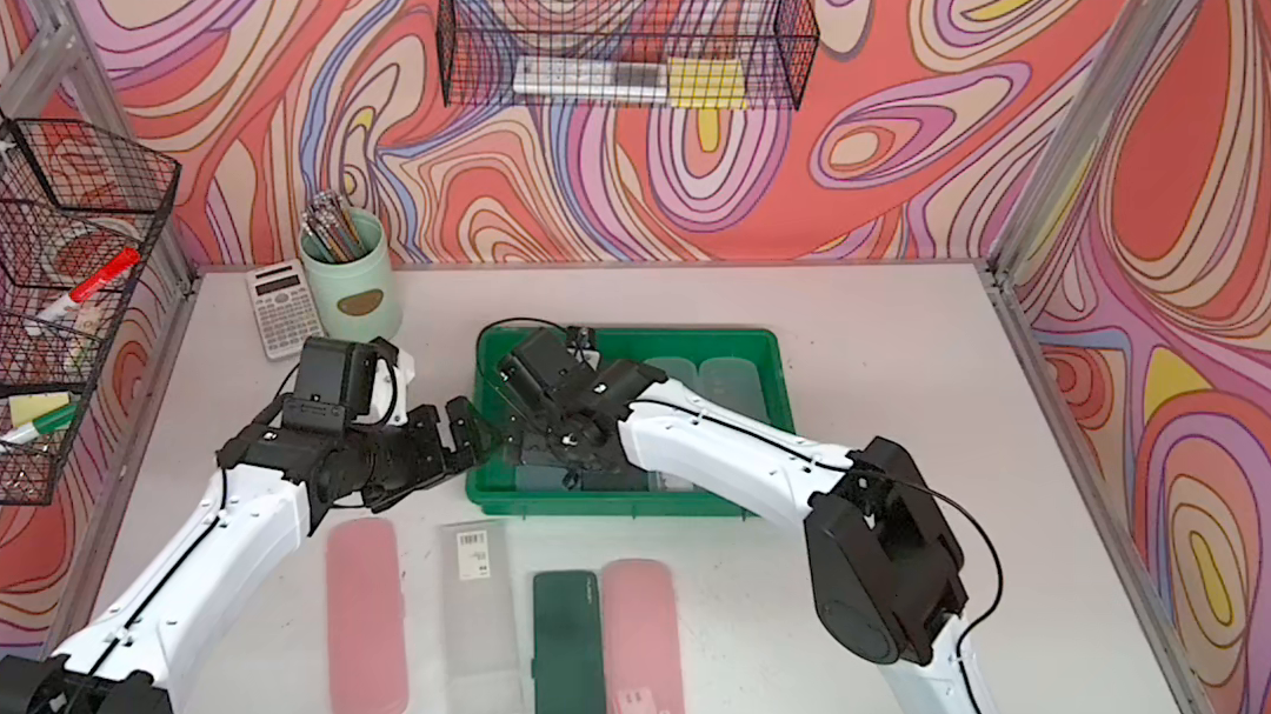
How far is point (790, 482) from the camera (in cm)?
58.0
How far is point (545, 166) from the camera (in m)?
1.150
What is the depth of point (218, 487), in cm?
56.9
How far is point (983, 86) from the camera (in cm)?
105.9
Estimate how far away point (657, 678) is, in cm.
85.5
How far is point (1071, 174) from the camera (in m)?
1.119
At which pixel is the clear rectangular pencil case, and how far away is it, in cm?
(483, 565), 91.9 cm
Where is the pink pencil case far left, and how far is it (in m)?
(367, 654), 0.881 m
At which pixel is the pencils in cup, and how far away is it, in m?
(330, 221), 1.041 m
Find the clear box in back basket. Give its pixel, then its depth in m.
(619, 79), 0.837 m
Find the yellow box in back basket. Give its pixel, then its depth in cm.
(723, 84), 93.8 cm
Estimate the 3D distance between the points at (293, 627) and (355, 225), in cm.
48.3
